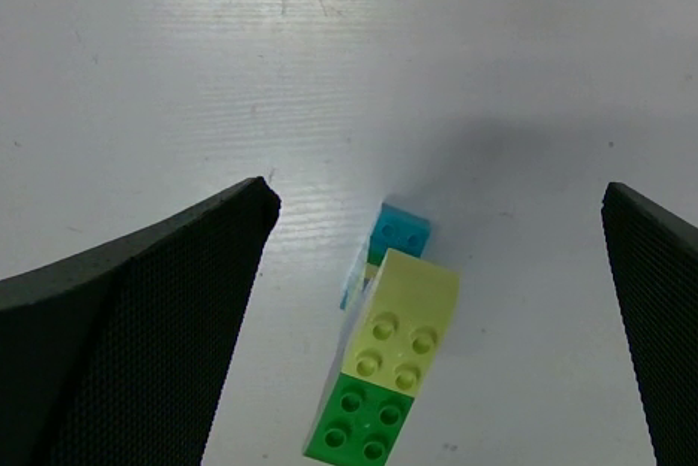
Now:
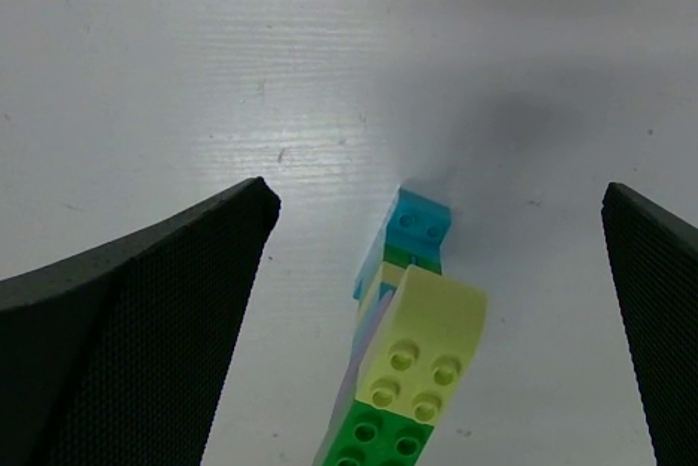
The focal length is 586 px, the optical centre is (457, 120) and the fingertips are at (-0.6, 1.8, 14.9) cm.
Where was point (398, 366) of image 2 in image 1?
[380, 335]
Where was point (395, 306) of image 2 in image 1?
[376, 284]
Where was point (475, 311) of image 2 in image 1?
[449, 288]
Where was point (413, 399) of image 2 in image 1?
[394, 370]
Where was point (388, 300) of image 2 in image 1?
[370, 284]
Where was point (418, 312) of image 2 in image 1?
[397, 288]
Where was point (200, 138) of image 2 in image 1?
[196, 160]
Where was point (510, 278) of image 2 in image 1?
[489, 287]
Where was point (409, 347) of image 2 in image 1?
[389, 319]
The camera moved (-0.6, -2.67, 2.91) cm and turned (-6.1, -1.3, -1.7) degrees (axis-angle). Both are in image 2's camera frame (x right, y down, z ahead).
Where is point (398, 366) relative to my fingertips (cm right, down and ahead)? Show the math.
Match in image 1: (380, 335)
Lens distortion: small
Without the rotation = (380, 335) rotated by (6.1, 1.3, 1.7) degrees = (391, 264)
Parallax in y = 264 − 366 = -102 px
Pixels from centre = 264 − 120 = 144 px
Depth = (focal length × move down − pixels from centre × move ahead) / parallax = (586 × (-2.67) − 144 × 2.91) / (-102) = (-1564.62 − 419.04) / (-102) = -1983.66 / (-102) = 19.4 cm
Right of the camera = (x − centre x) × depth / focal length = (398 − 457) × 19.4 / 586 = -2.0 cm
Down from the camera = (y − centre y) × depth / focal length = (366 − 120) × 19.4 / 586 = 8.1 cm
Offset = (right, down, depth) − fingertips = (-2.0, 8.1, 19.4) − (-0.6, 1.8, 14.9) = (-1.4, 6.3, 4.5) cm
Between the fingers? no
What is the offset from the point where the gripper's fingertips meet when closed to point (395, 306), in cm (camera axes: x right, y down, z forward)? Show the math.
Match in image 1: (376, 284)
Lens distortion: small
Without the rotation = (376, 284) rotated by (6.1, 1.3, 1.7) degrees = (387, 216)
Parallax in y = 216 − 306 = -90 px
Pixels from centre = 216 − 120 = 96 px
Depth = (focal length × move down − pixels from centre × move ahead) / parallax = (586 × (-2.67) − 96 × 2.91) / (-90) = (-1564.62 − 279.36) / (-90) = -1843.98 / (-90) = 20.5 cm
Right of the camera = (x − centre x) × depth / focal length = (395 − 457) × 20.5 / 586 = -2.2 cm
Down from the camera = (y − centre y) × depth / focal length = (306 − 120) × 20.5 / 586 = 6.5 cm
Offset = (right, down, depth) − fingertips = (-2.2, 6.5, 20.5) − (-0.6, 1.8, 14.9) = (-1.6, 4.7, 5.6) cm
Between the fingers? no
